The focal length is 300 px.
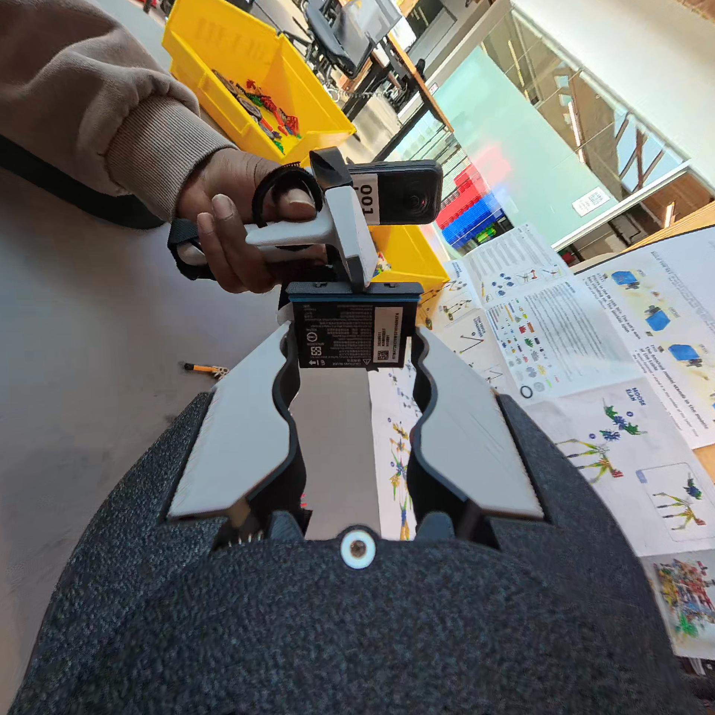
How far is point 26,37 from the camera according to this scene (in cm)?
17.7

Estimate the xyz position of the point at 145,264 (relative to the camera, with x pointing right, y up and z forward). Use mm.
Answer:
(-190, 83, 269)

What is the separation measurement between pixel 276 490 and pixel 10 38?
30.4cm

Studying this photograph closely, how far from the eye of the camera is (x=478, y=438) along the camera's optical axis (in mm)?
78

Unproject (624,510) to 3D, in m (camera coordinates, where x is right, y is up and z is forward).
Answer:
(0.304, -0.174, 0.342)

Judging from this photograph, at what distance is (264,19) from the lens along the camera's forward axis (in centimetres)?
318.0

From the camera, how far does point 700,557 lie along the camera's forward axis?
14.71 inches

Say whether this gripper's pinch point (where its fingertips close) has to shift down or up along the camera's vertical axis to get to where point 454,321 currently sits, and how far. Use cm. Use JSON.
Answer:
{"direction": "up", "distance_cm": 5.1}

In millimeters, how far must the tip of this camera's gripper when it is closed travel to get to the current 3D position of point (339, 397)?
227

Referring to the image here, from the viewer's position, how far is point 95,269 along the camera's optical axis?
0.777 ft

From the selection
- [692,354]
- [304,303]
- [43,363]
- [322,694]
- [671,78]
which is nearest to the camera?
[322,694]

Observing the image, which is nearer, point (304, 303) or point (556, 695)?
point (556, 695)

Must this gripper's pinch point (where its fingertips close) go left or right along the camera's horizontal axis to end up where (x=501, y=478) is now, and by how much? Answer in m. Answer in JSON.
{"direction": "right", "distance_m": 0.033}

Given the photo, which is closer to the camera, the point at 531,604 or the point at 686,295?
the point at 531,604

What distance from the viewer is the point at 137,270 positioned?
261mm

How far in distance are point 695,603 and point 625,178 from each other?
191.40 inches

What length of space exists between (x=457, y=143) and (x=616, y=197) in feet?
7.955

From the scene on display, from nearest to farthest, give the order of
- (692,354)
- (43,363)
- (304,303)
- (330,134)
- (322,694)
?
1. (322,694)
2. (304,303)
3. (43,363)
4. (692,354)
5. (330,134)

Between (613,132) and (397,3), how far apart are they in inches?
123.57

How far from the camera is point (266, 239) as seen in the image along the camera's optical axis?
0.143 metres

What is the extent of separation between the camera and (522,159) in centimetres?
405.4

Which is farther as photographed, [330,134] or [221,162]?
[330,134]

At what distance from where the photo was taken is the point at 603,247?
378.1 cm

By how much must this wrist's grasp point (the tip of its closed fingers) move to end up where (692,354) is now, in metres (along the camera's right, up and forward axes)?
(0.452, -0.010, 0.252)

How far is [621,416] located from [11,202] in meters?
0.641

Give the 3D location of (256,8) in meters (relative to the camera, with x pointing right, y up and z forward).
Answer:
(-1.069, 3.672, 3.159)

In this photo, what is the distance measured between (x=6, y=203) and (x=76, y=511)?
223mm
